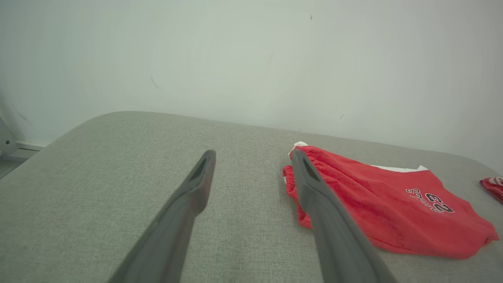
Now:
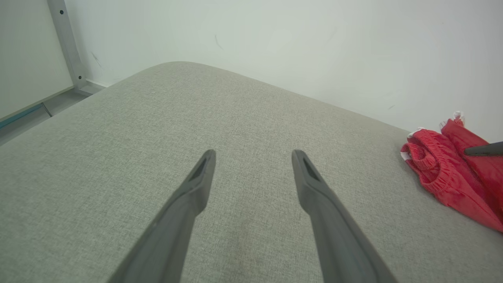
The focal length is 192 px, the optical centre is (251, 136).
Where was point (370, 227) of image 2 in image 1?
out of view
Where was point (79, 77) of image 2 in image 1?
[7, 142]
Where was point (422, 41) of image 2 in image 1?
[352, 56]
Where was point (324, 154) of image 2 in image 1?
[265, 208]
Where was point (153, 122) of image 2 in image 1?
[58, 214]
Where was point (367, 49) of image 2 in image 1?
[304, 72]
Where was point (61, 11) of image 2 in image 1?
out of view
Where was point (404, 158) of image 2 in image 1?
hidden
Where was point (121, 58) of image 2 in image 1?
[53, 114]
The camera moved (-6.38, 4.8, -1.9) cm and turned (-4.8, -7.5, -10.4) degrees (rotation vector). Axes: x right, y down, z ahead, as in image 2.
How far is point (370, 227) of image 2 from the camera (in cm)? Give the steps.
In image 1: out of view, so can't triangulate
Depth by eye ~ 18.8 cm
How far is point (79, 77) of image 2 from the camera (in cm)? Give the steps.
In image 1: (7, 142)
Lens distortion: too large to triangulate
Depth by eye ~ 66.8 cm
